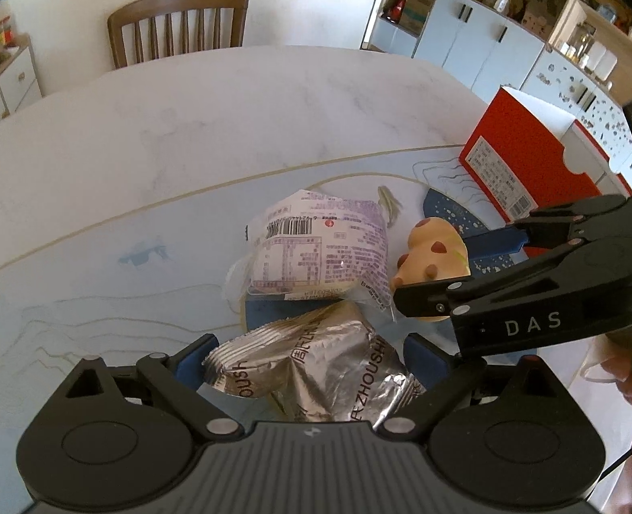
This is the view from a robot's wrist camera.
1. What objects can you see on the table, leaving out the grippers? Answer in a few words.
Foil packet, purple-and-white packet, spotted figure, red box
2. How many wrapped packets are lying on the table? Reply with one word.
Two
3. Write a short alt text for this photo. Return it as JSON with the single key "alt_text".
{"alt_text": "Black robot grippers reaching toward wrapped packets and a small spotted figure on a marble-look table"}
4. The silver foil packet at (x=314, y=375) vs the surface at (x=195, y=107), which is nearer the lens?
The silver foil packet at (x=314, y=375).
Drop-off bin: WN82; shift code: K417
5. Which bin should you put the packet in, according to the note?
The packet should go in bin WN82.
